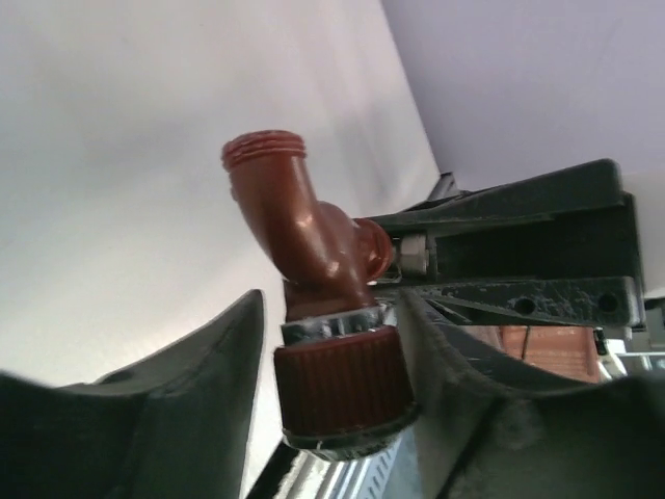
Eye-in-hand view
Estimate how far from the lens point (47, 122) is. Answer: Its depth is about 0.204 metres.
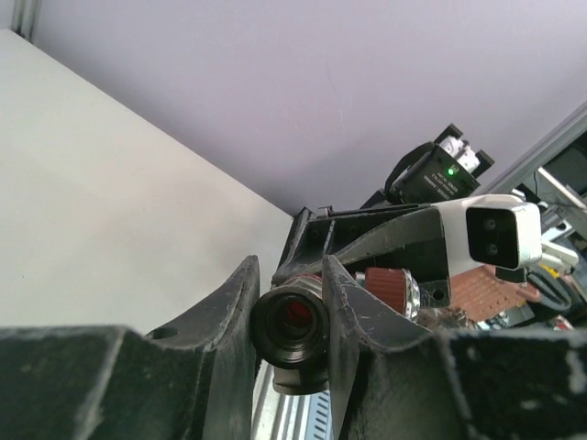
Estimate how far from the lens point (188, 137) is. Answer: Its depth is about 0.837 metres.
